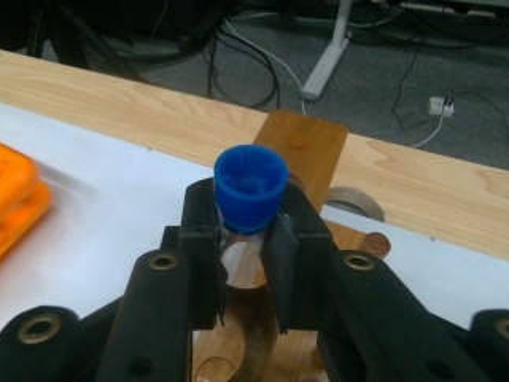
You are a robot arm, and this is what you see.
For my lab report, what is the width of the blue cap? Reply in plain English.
Just about 1.4 cm.
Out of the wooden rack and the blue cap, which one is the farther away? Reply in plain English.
The more distant is the wooden rack.
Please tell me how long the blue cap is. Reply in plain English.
2.1 cm end to end.
